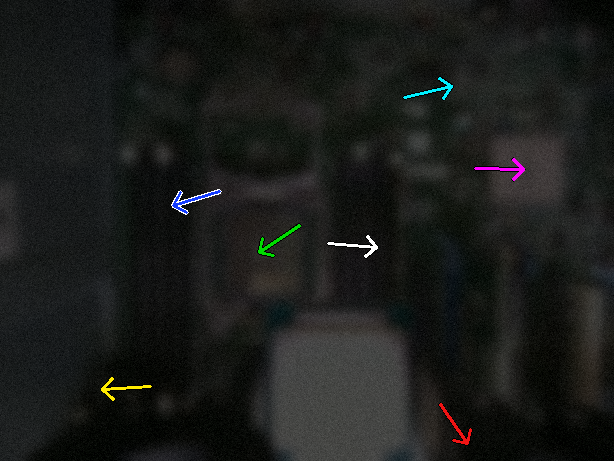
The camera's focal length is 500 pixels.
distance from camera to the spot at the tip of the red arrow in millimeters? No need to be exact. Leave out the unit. 94
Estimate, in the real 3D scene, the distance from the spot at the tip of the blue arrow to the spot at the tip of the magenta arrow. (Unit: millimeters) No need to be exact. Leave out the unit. 209
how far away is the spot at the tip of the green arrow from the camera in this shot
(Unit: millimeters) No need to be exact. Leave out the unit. 306
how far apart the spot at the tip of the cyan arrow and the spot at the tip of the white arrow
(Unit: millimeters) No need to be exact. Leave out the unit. 107
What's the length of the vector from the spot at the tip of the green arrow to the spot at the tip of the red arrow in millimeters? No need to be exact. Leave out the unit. 221
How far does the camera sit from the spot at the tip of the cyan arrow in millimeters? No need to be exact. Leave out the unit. 301
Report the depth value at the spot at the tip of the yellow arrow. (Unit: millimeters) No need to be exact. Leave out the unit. 292
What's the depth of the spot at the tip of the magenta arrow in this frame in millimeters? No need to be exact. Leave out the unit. 296
